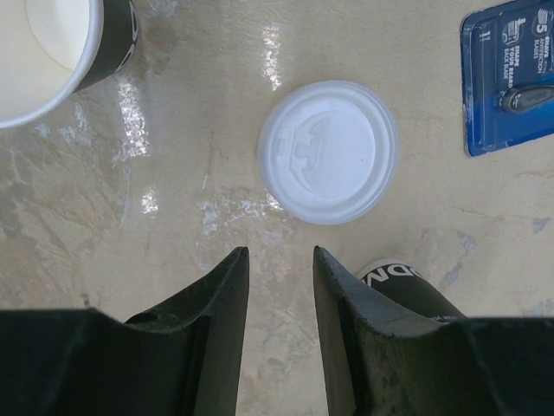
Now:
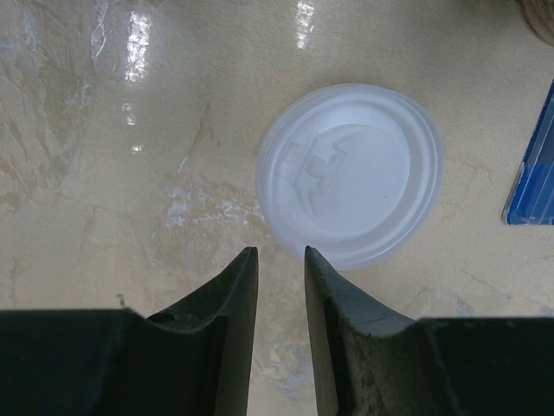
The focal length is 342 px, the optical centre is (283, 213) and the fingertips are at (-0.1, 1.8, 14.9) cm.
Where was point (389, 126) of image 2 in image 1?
[346, 107]
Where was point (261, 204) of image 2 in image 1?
[272, 194]
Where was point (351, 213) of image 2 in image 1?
[340, 179]
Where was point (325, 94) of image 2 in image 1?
[290, 97]
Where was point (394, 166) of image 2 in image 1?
[360, 135]
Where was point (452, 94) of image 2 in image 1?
[387, 70]
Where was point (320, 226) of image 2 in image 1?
[320, 196]
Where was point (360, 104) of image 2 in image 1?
[319, 97]
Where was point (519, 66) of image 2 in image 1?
[430, 35]
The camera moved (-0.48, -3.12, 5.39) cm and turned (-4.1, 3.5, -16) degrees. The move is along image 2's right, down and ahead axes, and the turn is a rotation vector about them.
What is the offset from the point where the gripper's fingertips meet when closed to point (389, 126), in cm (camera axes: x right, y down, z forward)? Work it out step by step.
In image 1: (346, 107)
Lens distortion: small
With the camera's turn undone = (346, 107) rotated by (4.1, -3.5, 16) degrees = (356, 100)
Shift in x = 356 − 389 = -33 px
Pixels from centre = 356 − 283 = 73 px
Depth = (focal length × move right − pixels from centre × move ahead) / shift = (342 × (-0.48) − 73 × 5.39) / (-33) = (-164.16 − 393.47) / (-33) = -557.63 / (-33) = 16.9 cm
Right of the camera = (x − centre x) × depth / focal length = (389 − 283) × 16.9 / 342 = 5.2 cm
Down from the camera = (y − centre y) × depth / focal length = (126 − 213) × 16.9 / 342 = -4.3 cm
From the fingertips = (right, down, depth) − fingertips = (5.2, -4.3, 16.9) − (-0.1, 1.8, 14.9) = (5.3, -6.1, 2.0) cm
If I closed now, would that point be between the fingertips? no
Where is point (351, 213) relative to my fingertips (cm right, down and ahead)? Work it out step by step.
In image 1: (340, 179)
Lens distortion: small
With the camera's turn undone = (340, 179) rotated by (4.1, -3.5, 16) degrees = (330, 169)
Shift in y = 169 − 213 = -44 px
Pixels from centre = 169 − 213 = -44 px
Depth = (focal length × move down − pixels from centre × move ahead) / shift = (342 × (-3.12) − (-44) × 5.39) / (-44) = (-1067.04 − (-237.16)) / (-44) = -829.88 / (-44) = 18.9 cm
Right of the camera = (x − centre x) × depth / focal length = (351 − 283) × 18.9 / 342 = 3.8 cm
Down from the camera = (y − centre y) × depth / focal length = (213 − 213) × 18.9 / 342 = 0.0 cm
From the fingertips = (right, down, depth) − fingertips = (3.8, 0.0, 18.9) − (-0.1, 1.8, 14.9) = (3.9, -1.8, 4.0) cm
If I closed now, would that point be between the fingertips? no
